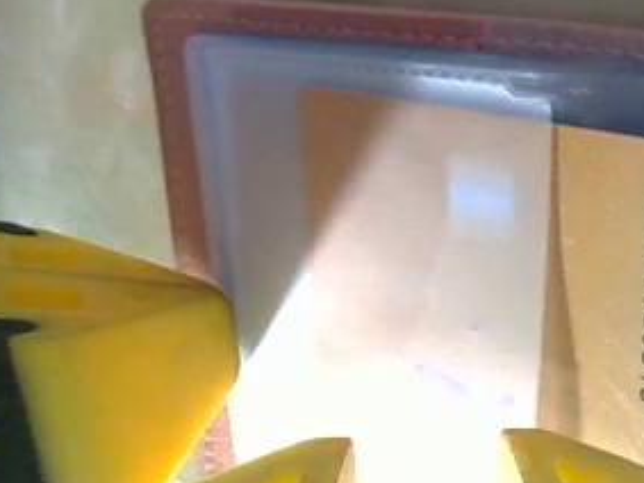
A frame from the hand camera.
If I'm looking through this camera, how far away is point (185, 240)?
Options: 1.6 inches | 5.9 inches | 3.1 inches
5.9 inches
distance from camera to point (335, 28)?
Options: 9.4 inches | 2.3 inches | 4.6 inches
4.6 inches
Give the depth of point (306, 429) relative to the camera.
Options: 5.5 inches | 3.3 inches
5.5 inches
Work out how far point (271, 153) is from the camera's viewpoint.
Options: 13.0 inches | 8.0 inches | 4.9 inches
4.9 inches
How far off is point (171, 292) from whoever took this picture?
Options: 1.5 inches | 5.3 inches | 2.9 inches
5.3 inches
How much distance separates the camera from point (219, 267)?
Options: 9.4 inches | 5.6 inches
5.6 inches
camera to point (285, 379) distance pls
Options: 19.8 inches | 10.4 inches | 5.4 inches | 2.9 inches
5.4 inches
